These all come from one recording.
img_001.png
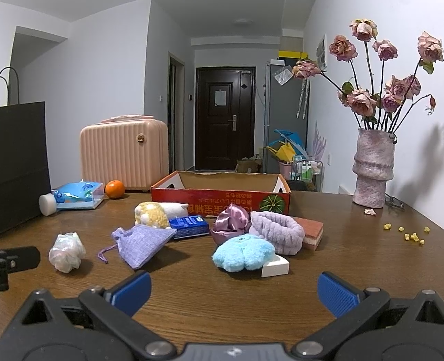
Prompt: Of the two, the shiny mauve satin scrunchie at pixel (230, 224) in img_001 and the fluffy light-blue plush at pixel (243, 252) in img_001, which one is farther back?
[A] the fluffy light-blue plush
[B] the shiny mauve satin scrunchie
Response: B

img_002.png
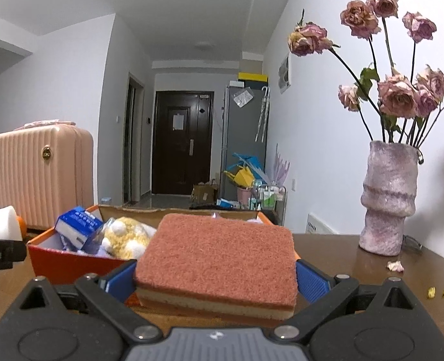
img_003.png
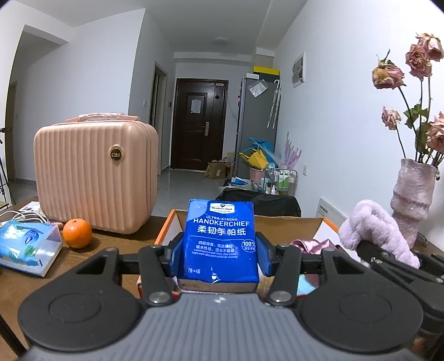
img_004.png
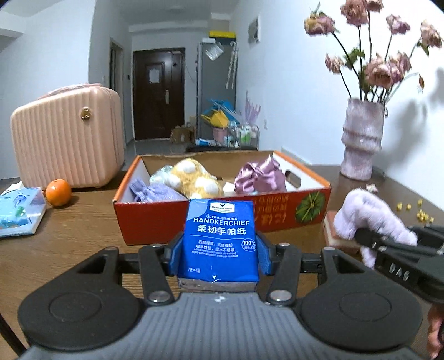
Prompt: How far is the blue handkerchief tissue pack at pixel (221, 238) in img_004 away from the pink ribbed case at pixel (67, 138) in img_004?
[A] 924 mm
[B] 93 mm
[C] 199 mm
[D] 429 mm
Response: D

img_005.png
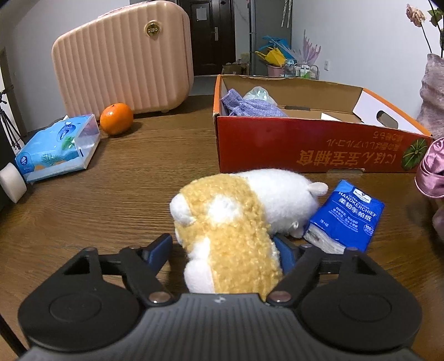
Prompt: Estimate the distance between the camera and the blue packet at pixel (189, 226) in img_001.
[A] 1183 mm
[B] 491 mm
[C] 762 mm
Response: B

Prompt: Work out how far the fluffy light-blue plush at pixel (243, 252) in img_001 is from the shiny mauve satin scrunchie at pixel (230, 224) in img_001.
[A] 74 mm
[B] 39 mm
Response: A

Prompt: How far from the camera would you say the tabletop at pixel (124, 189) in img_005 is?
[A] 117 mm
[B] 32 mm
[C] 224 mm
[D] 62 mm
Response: C

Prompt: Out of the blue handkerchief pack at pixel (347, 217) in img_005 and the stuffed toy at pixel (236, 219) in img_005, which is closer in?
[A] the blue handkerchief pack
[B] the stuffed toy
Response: B

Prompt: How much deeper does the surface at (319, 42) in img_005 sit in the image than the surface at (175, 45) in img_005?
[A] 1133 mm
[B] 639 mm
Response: A

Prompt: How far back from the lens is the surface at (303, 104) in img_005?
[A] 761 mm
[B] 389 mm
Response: B

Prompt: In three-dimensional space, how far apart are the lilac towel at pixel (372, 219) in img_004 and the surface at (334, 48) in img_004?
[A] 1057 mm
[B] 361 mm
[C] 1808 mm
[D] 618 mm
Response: A

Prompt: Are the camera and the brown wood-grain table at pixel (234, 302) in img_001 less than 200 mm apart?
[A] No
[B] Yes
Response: A

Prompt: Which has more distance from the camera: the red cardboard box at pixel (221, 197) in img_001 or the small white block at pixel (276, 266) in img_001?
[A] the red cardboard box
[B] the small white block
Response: A

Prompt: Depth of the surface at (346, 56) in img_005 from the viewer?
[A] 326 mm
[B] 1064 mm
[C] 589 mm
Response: B

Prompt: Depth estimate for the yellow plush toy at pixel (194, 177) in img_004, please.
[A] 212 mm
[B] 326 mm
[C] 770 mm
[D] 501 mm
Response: B

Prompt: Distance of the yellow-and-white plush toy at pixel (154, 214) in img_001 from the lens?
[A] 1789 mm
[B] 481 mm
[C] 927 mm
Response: B

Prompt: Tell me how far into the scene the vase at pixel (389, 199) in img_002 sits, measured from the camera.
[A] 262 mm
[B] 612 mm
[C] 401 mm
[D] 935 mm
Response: C

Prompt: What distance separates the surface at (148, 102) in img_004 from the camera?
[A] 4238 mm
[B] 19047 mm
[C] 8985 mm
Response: A

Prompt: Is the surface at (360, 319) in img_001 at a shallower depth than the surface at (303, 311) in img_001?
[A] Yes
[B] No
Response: A

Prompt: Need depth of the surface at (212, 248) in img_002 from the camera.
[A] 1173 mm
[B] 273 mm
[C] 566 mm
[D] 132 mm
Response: D

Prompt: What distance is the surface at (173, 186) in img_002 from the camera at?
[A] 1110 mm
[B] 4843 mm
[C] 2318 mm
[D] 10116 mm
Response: B

